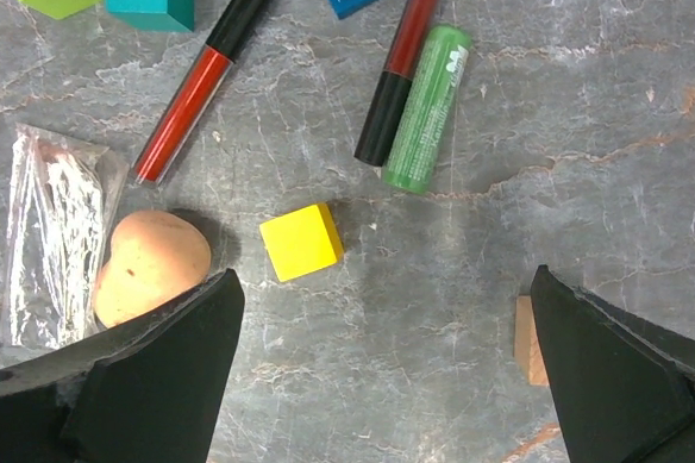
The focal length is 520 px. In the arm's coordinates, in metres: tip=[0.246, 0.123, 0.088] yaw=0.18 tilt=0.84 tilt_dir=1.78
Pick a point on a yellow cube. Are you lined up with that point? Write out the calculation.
Yellow cube: pixel (300, 242)
Going straight down, the gripper lands at: (392, 252)
Error right in the image ~ -0.036 m
Error up in the image ~ 0.007 m
Image right, in the arm's axes = (cos(yaw), sin(yaw)) = (cos(0.18), sin(0.18)) = (0.984, 0.179)
Image up, in the arm's axes = (-sin(yaw), cos(yaw)) = (-0.179, 0.984)
Move = error right * image right + error up * image up = -0.036 * (0.984, 0.179) + 0.007 * (-0.179, 0.984) = (-0.037, 0.000) m
Goal = tip + move = (0.246, 0.123) + (-0.037, 0.000) = (0.209, 0.123) m
Length of the move = sqrt((-0.037)**2 + 0.000**2) = 0.037 m
Lined up (within 0.02 m)? 0.037 >= 0.02, so no
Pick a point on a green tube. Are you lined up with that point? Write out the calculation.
Green tube: pixel (427, 110)
Going straight down, the gripper lands at: (392, 252)
Error right in the image ~ 0.015 m
Error up in the image ~ 0.059 m
Image right, in the arm's axes = (cos(yaw), sin(yaw)) = (cos(0.18), sin(0.18)) = (0.984, 0.179)
Image up, in the arm's axes = (-sin(yaw), cos(yaw)) = (-0.179, 0.984)
Move = error right * image right + error up * image up = 0.015 * (0.984, 0.179) + 0.059 * (-0.179, 0.984) = (0.004, 0.061) m
Goal = tip + move = (0.246, 0.123) + (0.004, 0.061) = (0.250, 0.184) m
Length of the move = sqrt(0.004**2 + 0.061**2) = 0.061 m
Lined up (within 0.02 m)? 0.061 >= 0.02, so no
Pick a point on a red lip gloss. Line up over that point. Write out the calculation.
Red lip gloss: pixel (205, 74)
Going straight down, the gripper lands at: (392, 252)
Error right in the image ~ -0.078 m
Error up in the image ~ 0.075 m
Image right, in the arm's axes = (cos(yaw), sin(yaw)) = (cos(0.18), sin(0.18)) = (0.984, 0.179)
Image up, in the arm's axes = (-sin(yaw), cos(yaw)) = (-0.179, 0.984)
Move = error right * image right + error up * image up = -0.078 * (0.984, 0.179) + 0.075 * (-0.179, 0.984) = (-0.090, 0.060) m
Goal = tip + move = (0.246, 0.123) + (-0.090, 0.060) = (0.156, 0.183) m
Length of the move = sqrt((-0.090)**2 + 0.060**2) = 0.108 m
Already lined up (within 0.02 m)? 0.108 >= 0.02, so no
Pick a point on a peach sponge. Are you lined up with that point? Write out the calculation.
Peach sponge: pixel (151, 264)
Going straight down, the gripper lands at: (392, 252)
Error right in the image ~ -0.091 m
Error up in the image ~ -0.002 m
Image right, in the arm's axes = (cos(yaw), sin(yaw)) = (cos(0.18), sin(0.18)) = (0.984, 0.179)
Image up, in the arm's axes = (-sin(yaw), cos(yaw)) = (-0.179, 0.984)
Move = error right * image right + error up * image up = -0.091 * (0.984, 0.179) + (-0.002) * (-0.179, 0.984) = (-0.089, -0.018) m
Goal = tip + move = (0.246, 0.123) + (-0.089, -0.018) = (0.157, 0.105) m
Length of the move = sqrt((-0.089)**2 + (-0.018)**2) = 0.091 m
Lined up (within 0.02 m)? 0.091 >= 0.02, so no
